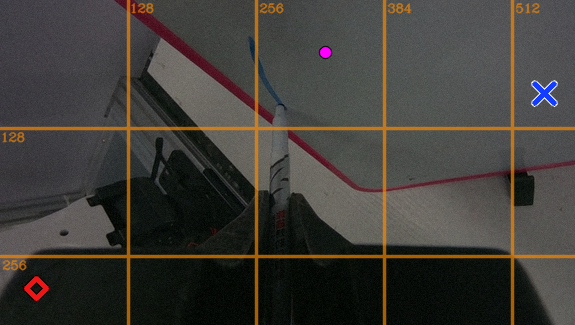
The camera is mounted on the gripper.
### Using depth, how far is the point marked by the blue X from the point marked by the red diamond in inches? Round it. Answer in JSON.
{"result_in": 8}

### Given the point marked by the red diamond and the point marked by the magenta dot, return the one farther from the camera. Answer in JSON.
{"result": "point marked by the magenta dot"}

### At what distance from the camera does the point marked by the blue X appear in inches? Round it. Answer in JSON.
{"result_in": 6}

